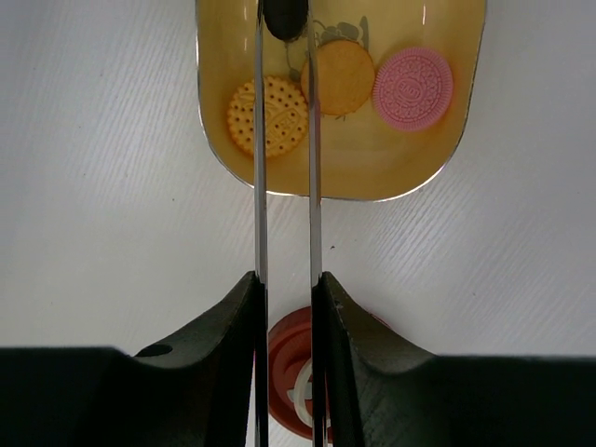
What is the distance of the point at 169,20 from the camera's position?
220mm

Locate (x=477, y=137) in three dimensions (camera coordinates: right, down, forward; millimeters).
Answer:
(110, -55, 222)

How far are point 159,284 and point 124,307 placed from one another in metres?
0.040

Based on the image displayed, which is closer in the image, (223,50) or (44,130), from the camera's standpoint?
(223,50)

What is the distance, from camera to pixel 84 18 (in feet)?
0.735

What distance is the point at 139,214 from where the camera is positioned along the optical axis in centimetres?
26.3

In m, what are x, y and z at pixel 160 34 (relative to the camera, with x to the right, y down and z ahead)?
(-0.085, -0.118, 0.223)

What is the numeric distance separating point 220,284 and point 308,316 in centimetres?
7.0

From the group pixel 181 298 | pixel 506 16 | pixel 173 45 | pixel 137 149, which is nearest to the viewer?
pixel 506 16

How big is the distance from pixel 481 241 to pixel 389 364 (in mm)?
210

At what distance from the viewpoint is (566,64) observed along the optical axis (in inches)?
8.05

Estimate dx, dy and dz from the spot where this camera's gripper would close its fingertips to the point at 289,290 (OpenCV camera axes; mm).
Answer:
(-3, 27, 120)

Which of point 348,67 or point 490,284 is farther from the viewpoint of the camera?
point 490,284

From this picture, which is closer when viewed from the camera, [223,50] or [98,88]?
[223,50]

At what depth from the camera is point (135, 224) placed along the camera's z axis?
0.872ft

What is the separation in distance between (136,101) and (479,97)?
0.215m

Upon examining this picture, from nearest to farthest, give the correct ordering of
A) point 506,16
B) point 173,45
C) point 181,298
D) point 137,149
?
point 506,16, point 173,45, point 137,149, point 181,298

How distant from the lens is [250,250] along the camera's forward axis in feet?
0.860

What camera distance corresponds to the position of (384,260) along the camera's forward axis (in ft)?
0.833

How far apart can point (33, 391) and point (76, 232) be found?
0.281m

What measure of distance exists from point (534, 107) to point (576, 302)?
0.138 m

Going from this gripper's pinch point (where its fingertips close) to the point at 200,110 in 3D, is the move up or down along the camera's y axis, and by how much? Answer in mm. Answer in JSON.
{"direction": "up", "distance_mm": 84}

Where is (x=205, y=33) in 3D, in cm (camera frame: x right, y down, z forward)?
(-4.8, -10.1, 18.9)

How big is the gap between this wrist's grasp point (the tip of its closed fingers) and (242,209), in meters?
0.114

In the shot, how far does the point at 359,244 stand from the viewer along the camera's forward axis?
9.93 inches

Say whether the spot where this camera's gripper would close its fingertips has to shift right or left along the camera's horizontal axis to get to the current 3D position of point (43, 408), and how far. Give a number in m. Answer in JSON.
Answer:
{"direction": "left", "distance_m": 0.018}

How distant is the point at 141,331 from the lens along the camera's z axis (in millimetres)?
296
